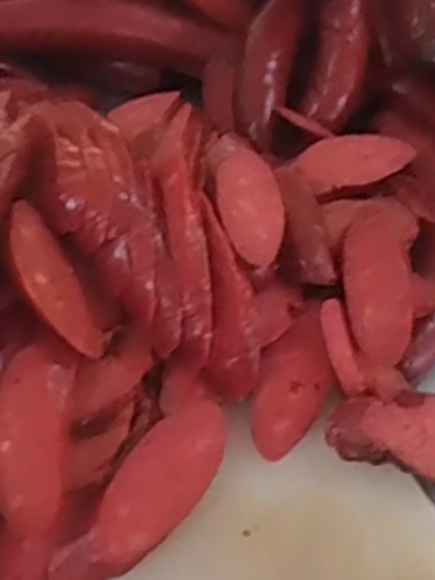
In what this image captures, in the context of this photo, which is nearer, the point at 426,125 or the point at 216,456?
the point at 216,456

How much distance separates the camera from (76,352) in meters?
0.441

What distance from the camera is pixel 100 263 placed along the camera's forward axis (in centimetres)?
45.8

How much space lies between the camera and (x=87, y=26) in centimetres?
65.3

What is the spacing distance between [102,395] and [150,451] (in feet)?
0.122

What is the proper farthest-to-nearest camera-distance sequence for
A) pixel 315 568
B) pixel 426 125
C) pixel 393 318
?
pixel 426 125, pixel 393 318, pixel 315 568

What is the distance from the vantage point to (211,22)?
0.654m

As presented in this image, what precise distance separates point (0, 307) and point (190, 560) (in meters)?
0.160

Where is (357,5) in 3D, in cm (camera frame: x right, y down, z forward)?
(9.6, -19.6, 60.4)

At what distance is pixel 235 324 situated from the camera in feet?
1.496

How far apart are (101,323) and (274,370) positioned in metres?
0.095

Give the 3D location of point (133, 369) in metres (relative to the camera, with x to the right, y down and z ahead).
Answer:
(-0.043, 0.041, 0.459)

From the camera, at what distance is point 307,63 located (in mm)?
609

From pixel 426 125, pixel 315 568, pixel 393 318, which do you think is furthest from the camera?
pixel 426 125

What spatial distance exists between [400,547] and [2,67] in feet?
1.418

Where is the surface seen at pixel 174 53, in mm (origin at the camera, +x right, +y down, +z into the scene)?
(-32, -176, 662)

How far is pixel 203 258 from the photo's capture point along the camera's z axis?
0.449 metres

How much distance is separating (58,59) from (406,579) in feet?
1.497

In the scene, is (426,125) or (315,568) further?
(426,125)

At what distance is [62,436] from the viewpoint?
0.422m

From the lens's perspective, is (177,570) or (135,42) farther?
(135,42)

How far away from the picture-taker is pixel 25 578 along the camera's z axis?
0.426 m

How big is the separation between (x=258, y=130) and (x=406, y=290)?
173 millimetres
